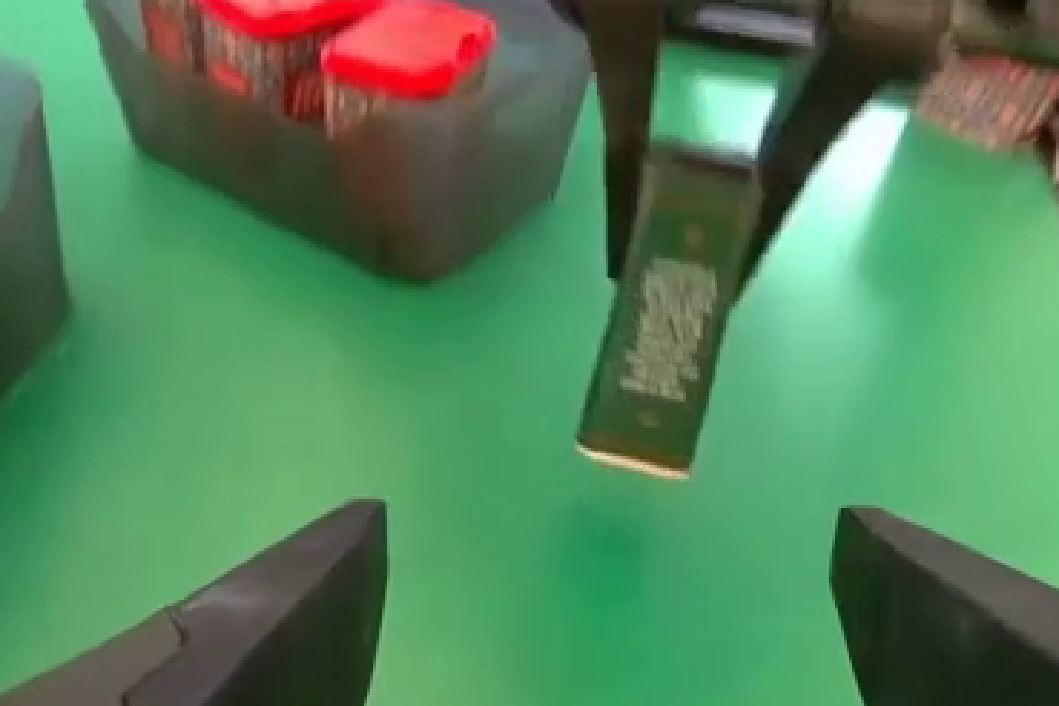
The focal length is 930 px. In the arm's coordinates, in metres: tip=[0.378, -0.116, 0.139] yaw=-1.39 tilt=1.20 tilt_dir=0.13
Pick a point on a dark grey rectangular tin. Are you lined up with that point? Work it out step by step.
Dark grey rectangular tin: at (670, 322)
Where the gripper would land if lowered straight down: below the image
Error right in the image ≈ 0.035 m
Error up in the image ≈ 0.113 m
Image right, in the arm's axes = (cos(yaw), sin(yaw)) = (cos(-1.39), sin(-1.39)) = (0.180, -0.984)
Image up, in the arm's axes = (-sin(yaw), cos(yaw)) = (0.984, 0.180)
Move = error right × image right + error up × image up = 0.035 × (0.180, -0.984) + 0.113 × (0.984, 0.180) = (0.117, -0.014) m
Target = tip + move = (0.378, -0.116) + (0.117, -0.014) = (0.495, -0.130) m
Distance to move = √(0.117² + (-0.014)²) = 0.118 m
Lined up (within 0.02 m)? 0.118 ≥ 0.02, so no
